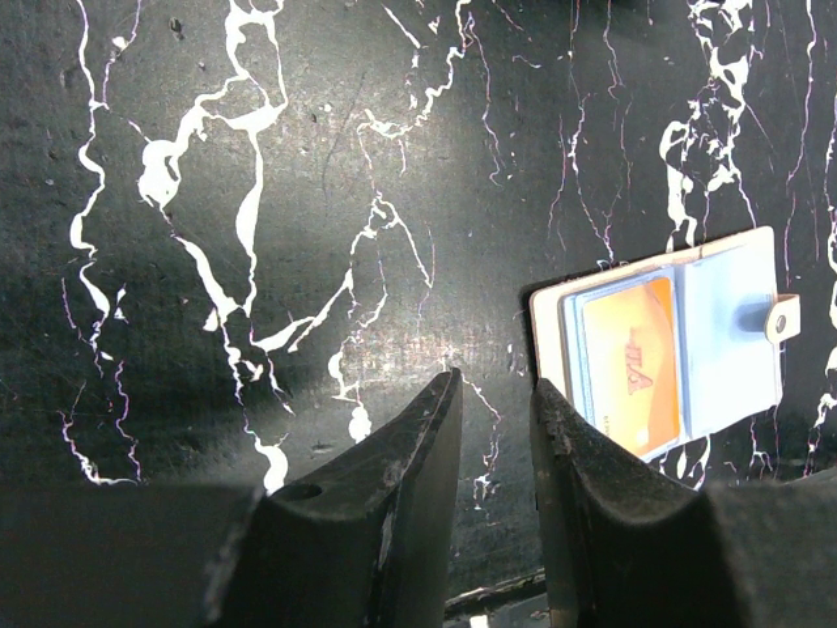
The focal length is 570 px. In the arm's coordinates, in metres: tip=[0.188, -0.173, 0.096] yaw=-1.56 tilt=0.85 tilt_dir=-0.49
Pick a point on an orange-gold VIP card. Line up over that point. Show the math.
Orange-gold VIP card: pixel (624, 313)
Going straight down, the gripper lands at: (392, 336)
Gap right in the image: about 0.106 m
Gap up in the image: about 0.004 m
Image right, in the arm's axes = (cos(yaw), sin(yaw)) = (cos(-1.56), sin(-1.56)) = (0.011, -1.000)
Image up, in the arm's axes = (-sin(yaw), cos(yaw)) = (1.000, 0.011)
Move = gap right * image right + gap up * image up = 0.106 * (0.011, -1.000) + 0.004 * (1.000, 0.011) = (0.005, -0.106) m
Goal = tip + move = (0.188, -0.173) + (0.005, -0.106) = (0.193, -0.279) m
Length of the move = sqrt(0.005^2 + (-0.106)^2) = 0.106 m
Already lined up (within 0.02 m)? 0.106 >= 0.02, so no
